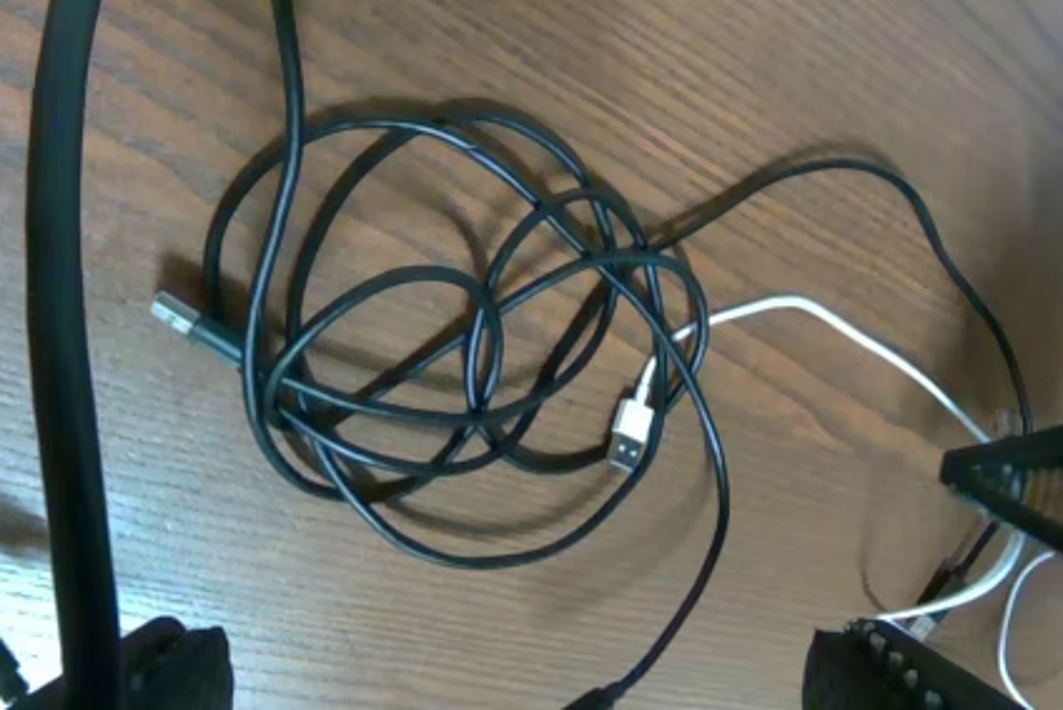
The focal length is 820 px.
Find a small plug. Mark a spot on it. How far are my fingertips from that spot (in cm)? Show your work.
Where the fingertips would meet: at (514, 668), depth ~ 9.5 cm
Small plug: at (630, 427), depth ~ 32.6 cm
Ahead = object depth - fingertip depth = 32.6 - 9.5 = 23.1 cm
Right of the fingertips ~ 4.4 cm
Down from the fingertips ~ -1.5 cm
Distance = sqrt(ahead**2 + right**2 + down**2) = sqrt(23.1**2 + 4.4**2 + (-1.5)**2) = 23.6 cm
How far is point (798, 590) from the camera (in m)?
0.40
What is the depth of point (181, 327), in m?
0.24
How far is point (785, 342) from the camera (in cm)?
36.0
